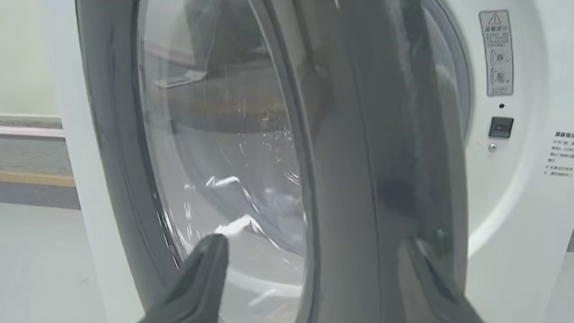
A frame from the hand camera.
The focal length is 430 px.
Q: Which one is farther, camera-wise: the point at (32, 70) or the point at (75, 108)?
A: point at (32, 70)
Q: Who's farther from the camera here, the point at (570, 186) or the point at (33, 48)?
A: point at (33, 48)
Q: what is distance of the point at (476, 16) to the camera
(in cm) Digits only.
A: 41.2
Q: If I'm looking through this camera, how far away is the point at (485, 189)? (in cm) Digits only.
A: 46.1
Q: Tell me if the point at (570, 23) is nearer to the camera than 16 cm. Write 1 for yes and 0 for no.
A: 0
